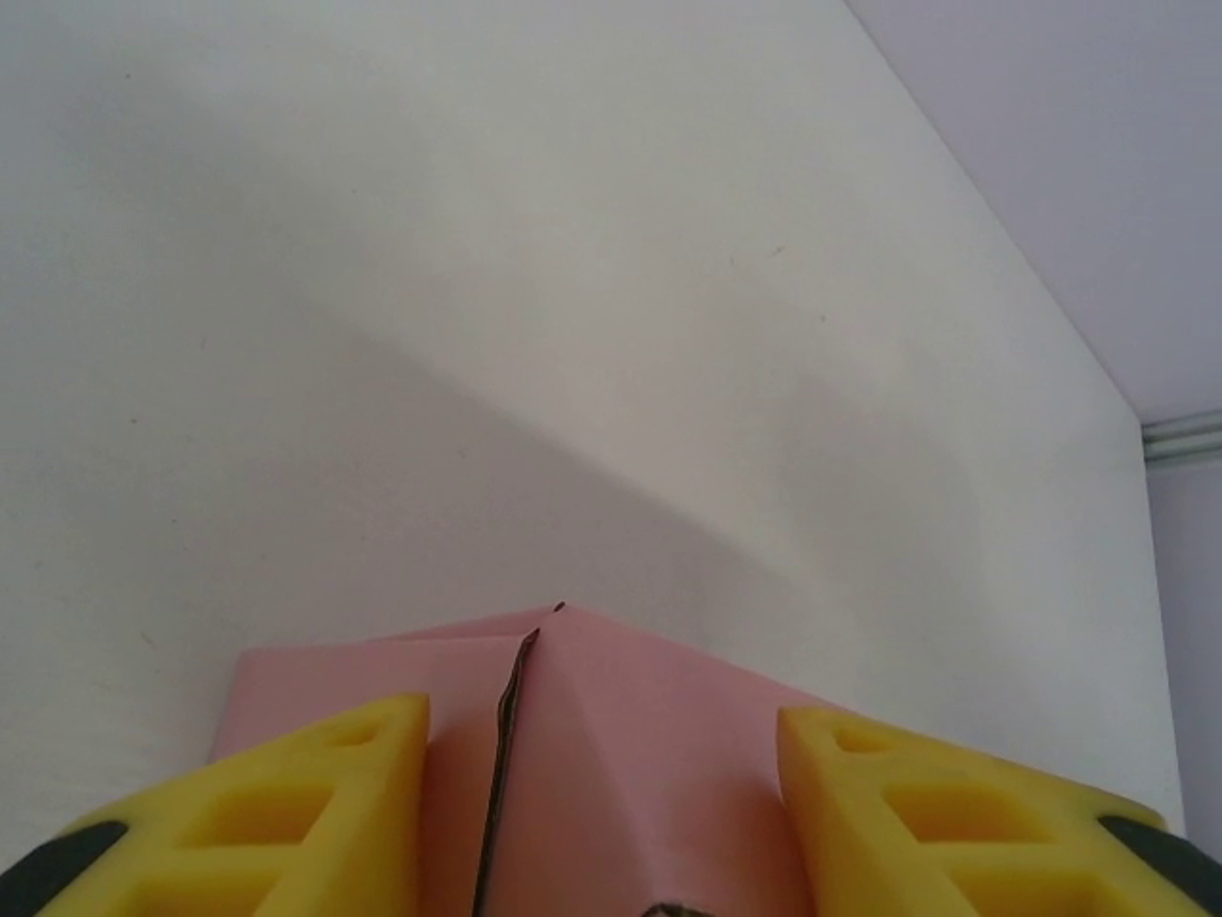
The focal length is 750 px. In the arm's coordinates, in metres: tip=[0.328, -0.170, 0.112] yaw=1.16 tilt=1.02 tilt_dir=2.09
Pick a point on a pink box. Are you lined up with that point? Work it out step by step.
Pink box: pixel (611, 765)
Where the gripper would land if lowered vertically: (619, 736)
Offset right in the picture ≈ -0.003 m
Offset up in the picture ≈ -0.003 m
Picture right, in the arm's axes = (cos(yaw), sin(yaw)) = (cos(1.16), sin(1.16)) = (0.399, 0.917)
Picture up, in the arm's axes = (-sin(yaw), cos(yaw)) = (-0.917, 0.399)
Move = offset right × picture right + offset up × picture up = -0.003 × (0.399, 0.917) + (-0.003) × (-0.917, 0.399) = (0.002, -0.004) m
Goal = tip + move = (0.328, -0.170) + (0.002, -0.004) = (0.330, -0.174) m
Distance to move = √(0.002² + (-0.004)²) = 0.004 m
Lined up (within 0.02 m)? 0.004 < 0.02, so yes
